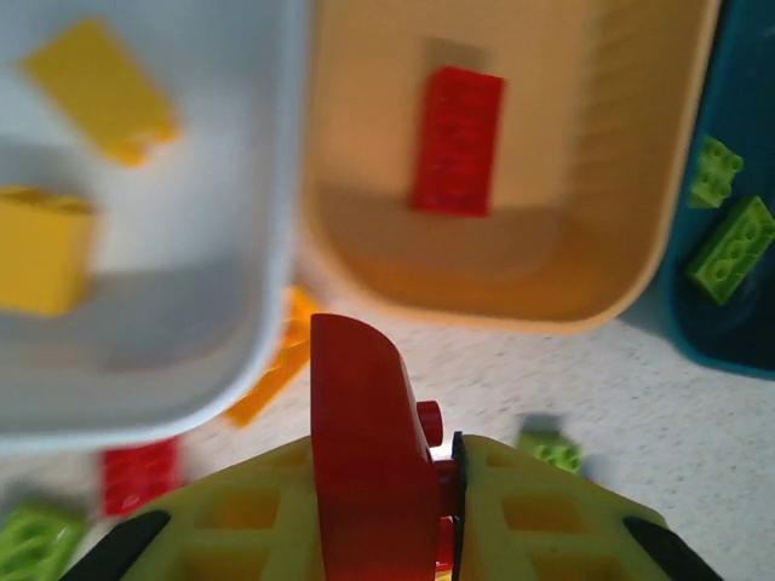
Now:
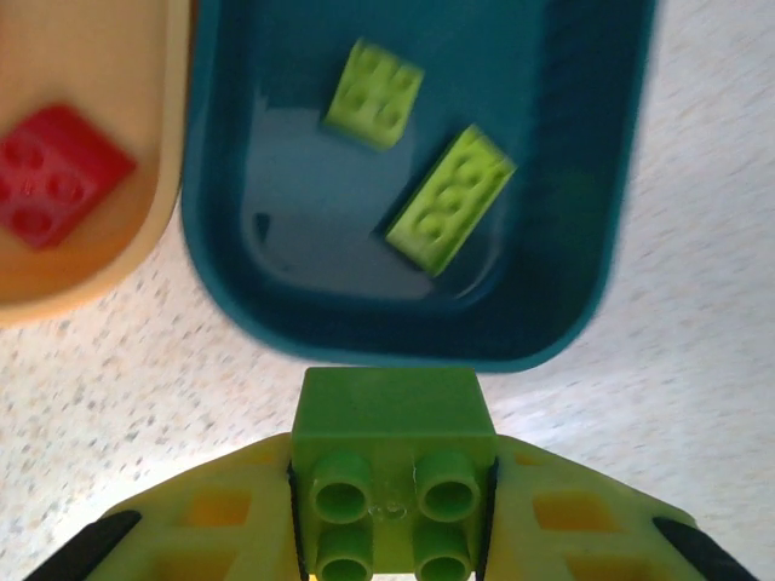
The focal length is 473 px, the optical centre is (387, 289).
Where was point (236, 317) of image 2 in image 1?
[678, 337]
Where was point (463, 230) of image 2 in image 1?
[739, 273]
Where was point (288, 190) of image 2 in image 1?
hidden
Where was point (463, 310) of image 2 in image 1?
[722, 332]
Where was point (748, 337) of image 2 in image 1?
out of view
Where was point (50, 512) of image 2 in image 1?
hidden
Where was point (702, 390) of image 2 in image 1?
out of view
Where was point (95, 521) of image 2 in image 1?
on the gripper
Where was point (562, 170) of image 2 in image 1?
out of view
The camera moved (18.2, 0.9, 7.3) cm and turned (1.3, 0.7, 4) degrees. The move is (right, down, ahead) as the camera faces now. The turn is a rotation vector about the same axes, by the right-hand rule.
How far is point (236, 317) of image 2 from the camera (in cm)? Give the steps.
Match in image 1: (678, 337)
Lens distortion: small
With the camera's turn undone = (678, 337) rotated by (-1.3, -0.7, -4) degrees = (674, 327)
Shift in x = 674 - 236 = 438 px
Pixels from centre = 674 - 387 = 287 px
Depth = (focal length * move right - pixels from centre * move ahead) / shift = (473 * 18.2 - 287 * 7.3) / 438 = (8608.6 - 2095.1) / 438 = 6513.5 / 438 = 14.9 cm
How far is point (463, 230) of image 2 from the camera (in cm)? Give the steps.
Match in image 1: (739, 273)
Lens distortion: small
With the camera's turn undone = (739, 273) rotated by (-1.3, -0.7, -4) degrees = (728, 260)
Shift in x = 728 - 463 = 265 px
Pixels from centre = 728 - 387 = 341 px
Depth = (focal length * move right - pixels from centre * move ahead) / shift = (473 * 18.2 - 341 * 7.3) / 265 = (8608.6 - 2489.3) / 265 = 6119.3 / 265 = 23.1 cm
